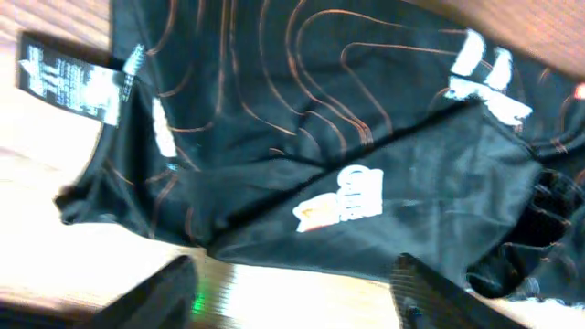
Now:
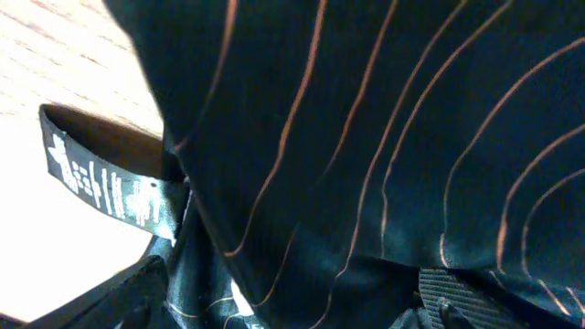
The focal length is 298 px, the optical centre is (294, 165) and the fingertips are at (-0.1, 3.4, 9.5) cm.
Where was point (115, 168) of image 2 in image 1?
[77, 61]
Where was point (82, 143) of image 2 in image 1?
[52, 47]
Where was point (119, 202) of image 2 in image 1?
[77, 93]
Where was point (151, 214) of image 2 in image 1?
[101, 101]
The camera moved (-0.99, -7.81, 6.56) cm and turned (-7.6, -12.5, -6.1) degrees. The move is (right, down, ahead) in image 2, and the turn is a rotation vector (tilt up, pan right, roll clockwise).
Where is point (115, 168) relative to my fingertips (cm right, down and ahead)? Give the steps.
In image 1: (77, 61)
Lens distortion: small
Without the rotation = (77, 61) rotated by (7.6, 12.5, 6.1) degrees = (168, 12)
Disparity in y = 12 - 168 = -156 px
Pixels from centre = 12 - 165 = -153 px
Depth = (focal length * move down - pixels from centre * move ahead) / disparity = (298 * (-7.81) - (-153) * 6.56) / (-156) = (-2327.38 - (-1003.68)) / (-156) = -1323.7 / (-156) = 8.5 cm
Right of the camera = (x - centre x) * depth / focal length = (115 - 294) * 8.5 / 298 = -5.1 cm
Down from the camera = (y - centre y) * depth / focal length = (168 - 165) * 8.5 / 298 = 0.1 cm
From the fingertips = (right, down, depth) - fingertips = (-5.1, 0.1, 8.5) - (-0.1, 3.4, 9.5) = (-5.0, -3.3, -1.0) cm
Is that point where the fingertips would close? no
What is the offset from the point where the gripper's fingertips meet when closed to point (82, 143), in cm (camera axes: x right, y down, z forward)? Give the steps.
In image 1: (52, 47)
Lens distortion: small
Without the rotation = (52, 47) rotated by (7.6, 12.5, 6.1) degrees = (148, -2)
Disparity in y = -2 - 143 = -145 px
Pixels from centre = -2 - 165 = -167 px
Depth = (focal length * move down - pixels from centre * move ahead) / disparity = (298 * (-7.81) - (-167) * 6.56) / (-145) = (-2327.38 - (-1095.52)) / (-145) = -1231.86 / (-145) = 8.5 cm
Right of the camera = (x - centre x) * depth / focal length = (82 - 294) * 8.5 / 298 = -6.0 cm
Down from the camera = (y - centre y) * depth / focal length = (143 - 165) * 8.5 / 298 = -0.6 cm
From the fingertips = (right, down, depth) - fingertips = (-6.0, -0.6, 8.5) - (-0.1, 3.4, 9.5) = (-5.9, -4.0, -1.0) cm
Is that point where the fingertips would close? no
